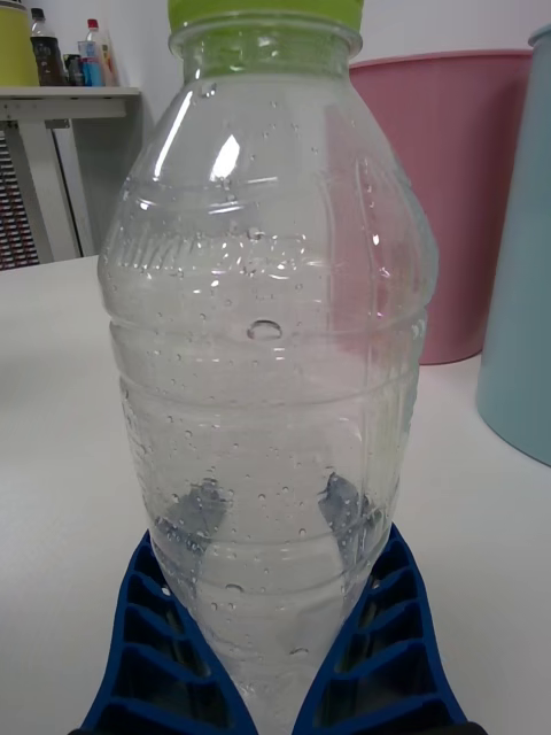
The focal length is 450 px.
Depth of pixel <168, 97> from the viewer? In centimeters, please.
115.5

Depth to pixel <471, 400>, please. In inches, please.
13.1

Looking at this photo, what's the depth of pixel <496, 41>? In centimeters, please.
43.0

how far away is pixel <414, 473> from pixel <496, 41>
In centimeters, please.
43.3

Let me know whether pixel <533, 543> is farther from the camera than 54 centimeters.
No.

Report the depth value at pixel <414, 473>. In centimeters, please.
26.6

